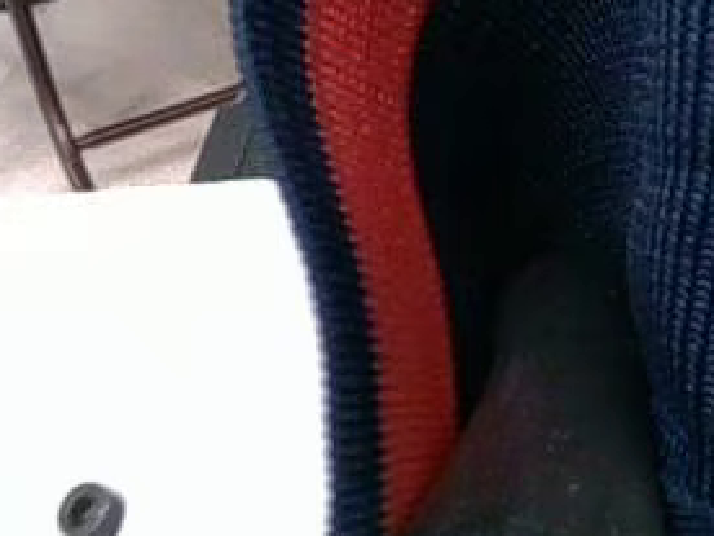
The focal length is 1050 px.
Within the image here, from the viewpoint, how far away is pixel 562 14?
0.248 ft

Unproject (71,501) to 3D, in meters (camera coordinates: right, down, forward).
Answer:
(-0.029, 0.024, 0.112)

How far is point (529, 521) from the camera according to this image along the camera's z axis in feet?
0.184

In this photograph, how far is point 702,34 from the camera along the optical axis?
0.056m

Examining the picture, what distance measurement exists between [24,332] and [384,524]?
65 millimetres

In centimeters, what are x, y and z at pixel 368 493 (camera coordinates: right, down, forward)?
(0.1, 1.6, 7.4)

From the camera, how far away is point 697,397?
0.192 ft

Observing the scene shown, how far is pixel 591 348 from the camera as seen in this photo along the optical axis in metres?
0.066

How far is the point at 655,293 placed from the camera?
6.0cm

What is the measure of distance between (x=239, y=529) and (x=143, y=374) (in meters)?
0.022

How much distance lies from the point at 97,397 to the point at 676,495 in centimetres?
7.4

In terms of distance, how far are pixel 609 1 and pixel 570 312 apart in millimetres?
22

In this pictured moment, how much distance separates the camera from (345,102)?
0.070m

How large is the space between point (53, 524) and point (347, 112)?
63 mm

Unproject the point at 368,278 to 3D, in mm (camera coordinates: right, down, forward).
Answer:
(1, 1, 71)

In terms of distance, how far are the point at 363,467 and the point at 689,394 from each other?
0.025 meters

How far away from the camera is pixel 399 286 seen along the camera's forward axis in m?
0.073

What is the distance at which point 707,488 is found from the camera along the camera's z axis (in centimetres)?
5.9
